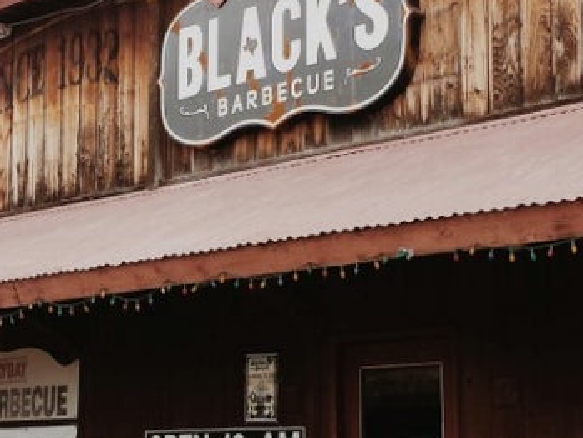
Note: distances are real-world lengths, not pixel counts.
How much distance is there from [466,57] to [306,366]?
2.02 metres

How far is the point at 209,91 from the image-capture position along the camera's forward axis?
8912 millimetres

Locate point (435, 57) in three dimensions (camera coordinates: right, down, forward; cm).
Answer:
(81, -91, 781)

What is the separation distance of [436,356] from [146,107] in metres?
3.04

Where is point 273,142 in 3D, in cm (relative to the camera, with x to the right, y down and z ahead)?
(-11, -47, 863)

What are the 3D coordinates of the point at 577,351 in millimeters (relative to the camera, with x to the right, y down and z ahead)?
(1413, 657, 6825)

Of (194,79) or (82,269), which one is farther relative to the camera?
(194,79)

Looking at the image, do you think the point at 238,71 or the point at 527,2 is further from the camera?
the point at 238,71

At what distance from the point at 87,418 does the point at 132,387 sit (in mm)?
510

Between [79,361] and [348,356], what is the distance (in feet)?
7.69

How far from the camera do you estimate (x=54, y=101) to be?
1016 cm

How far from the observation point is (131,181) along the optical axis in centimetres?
947

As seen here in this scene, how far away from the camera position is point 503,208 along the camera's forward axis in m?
5.58

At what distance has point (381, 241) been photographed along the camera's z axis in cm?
599

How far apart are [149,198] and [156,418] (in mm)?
1423

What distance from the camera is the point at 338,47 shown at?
8175 millimetres

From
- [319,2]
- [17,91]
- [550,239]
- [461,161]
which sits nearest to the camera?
[550,239]

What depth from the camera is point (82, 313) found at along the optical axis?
371 inches

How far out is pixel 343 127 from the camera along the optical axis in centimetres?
823

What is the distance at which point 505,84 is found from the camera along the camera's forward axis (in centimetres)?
746

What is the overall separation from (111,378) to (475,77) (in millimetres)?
3336

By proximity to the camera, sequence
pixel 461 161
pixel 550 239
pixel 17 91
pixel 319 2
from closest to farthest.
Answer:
pixel 550 239 → pixel 461 161 → pixel 319 2 → pixel 17 91
